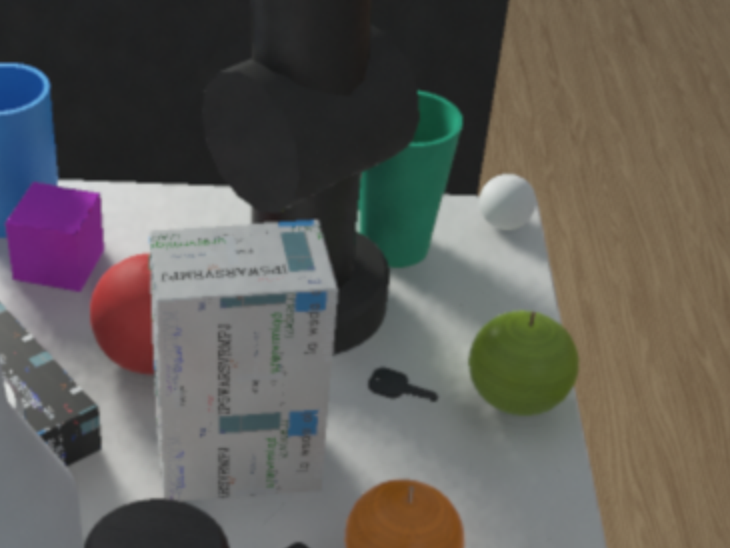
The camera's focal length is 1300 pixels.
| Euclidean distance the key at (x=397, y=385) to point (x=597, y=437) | 51.7 in |
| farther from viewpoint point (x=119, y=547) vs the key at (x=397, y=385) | the key at (x=397, y=385) |
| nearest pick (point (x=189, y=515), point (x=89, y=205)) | point (x=189, y=515) |
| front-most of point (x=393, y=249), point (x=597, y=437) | point (x=393, y=249) |
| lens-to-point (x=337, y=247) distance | 32.6 in |
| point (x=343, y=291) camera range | 33.5 in |
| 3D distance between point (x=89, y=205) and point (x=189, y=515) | 14.0 in |
